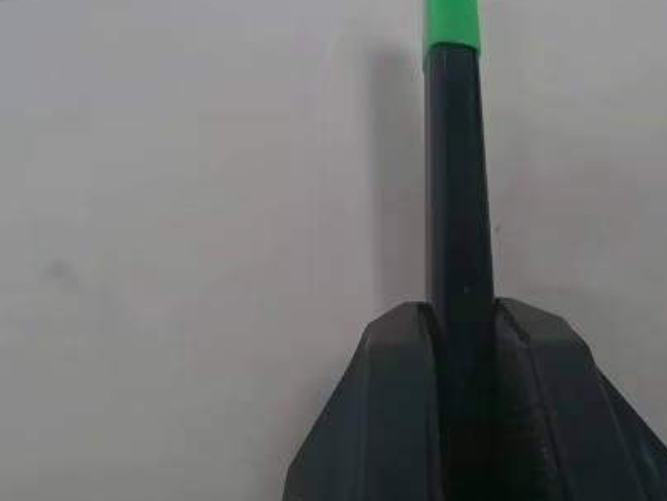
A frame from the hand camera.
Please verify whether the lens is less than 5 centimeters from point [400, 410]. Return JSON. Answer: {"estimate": false}
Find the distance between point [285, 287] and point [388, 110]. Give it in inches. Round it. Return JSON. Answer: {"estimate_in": 2}
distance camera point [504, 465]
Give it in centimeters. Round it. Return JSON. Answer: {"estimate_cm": 7}
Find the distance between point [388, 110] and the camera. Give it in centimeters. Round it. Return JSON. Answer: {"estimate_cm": 14}
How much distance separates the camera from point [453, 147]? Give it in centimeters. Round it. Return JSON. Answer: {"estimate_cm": 10}
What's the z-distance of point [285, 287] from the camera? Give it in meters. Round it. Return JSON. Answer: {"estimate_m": 0.12}
